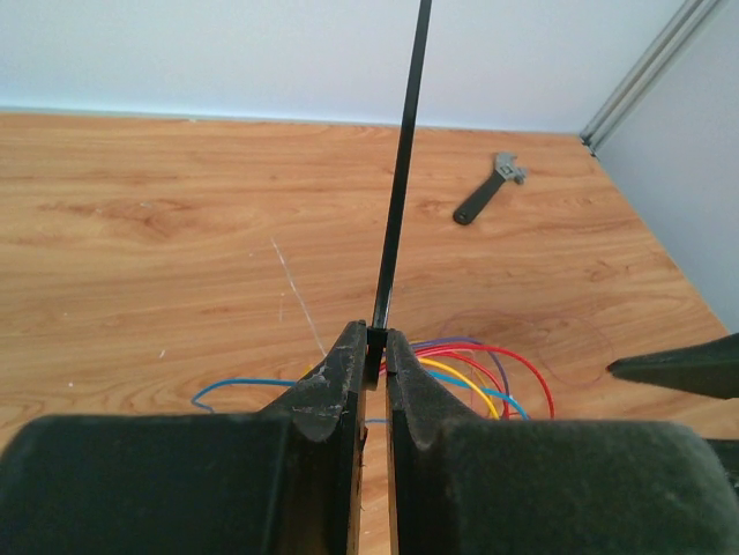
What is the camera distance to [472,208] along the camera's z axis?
571 millimetres

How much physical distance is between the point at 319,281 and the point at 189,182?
175mm

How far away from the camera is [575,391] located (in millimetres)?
463

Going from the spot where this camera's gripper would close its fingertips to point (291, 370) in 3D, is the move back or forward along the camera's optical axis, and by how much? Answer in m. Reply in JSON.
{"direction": "forward", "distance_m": 0.237}

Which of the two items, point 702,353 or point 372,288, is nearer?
point 702,353

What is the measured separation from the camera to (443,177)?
0.60 metres

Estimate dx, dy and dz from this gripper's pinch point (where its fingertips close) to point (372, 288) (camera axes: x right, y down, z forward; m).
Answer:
(-0.004, -0.012, 0.312)

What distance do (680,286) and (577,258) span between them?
0.17m

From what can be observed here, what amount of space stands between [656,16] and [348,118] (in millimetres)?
485

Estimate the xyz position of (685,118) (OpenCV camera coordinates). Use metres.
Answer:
(0.472, -0.249, 0.681)

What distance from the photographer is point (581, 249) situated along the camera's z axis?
1.979 ft

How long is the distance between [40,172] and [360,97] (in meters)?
0.38

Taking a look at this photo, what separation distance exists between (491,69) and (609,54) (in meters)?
0.21

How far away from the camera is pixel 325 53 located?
542mm

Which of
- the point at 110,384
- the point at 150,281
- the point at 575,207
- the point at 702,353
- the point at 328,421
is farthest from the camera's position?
the point at 575,207

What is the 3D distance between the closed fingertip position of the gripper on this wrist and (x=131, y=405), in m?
0.27

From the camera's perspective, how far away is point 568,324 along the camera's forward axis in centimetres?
51.6

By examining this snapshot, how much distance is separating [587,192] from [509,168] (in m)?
0.14

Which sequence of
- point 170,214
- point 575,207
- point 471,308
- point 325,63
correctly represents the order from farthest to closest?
point 575,207 → point 325,63 → point 471,308 → point 170,214

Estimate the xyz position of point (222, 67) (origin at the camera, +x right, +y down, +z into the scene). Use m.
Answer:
(-0.178, -0.246, 0.514)

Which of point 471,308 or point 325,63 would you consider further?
point 325,63

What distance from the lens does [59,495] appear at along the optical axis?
0.03 meters

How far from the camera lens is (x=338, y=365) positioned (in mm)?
108

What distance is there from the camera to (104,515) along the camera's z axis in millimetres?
30

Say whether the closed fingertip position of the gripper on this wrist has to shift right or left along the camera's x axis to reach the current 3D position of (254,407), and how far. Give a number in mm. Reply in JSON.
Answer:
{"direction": "left", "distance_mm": 97}

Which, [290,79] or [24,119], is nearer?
[24,119]

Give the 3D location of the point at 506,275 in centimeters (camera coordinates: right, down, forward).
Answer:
(15.3, -0.7, 53.1)
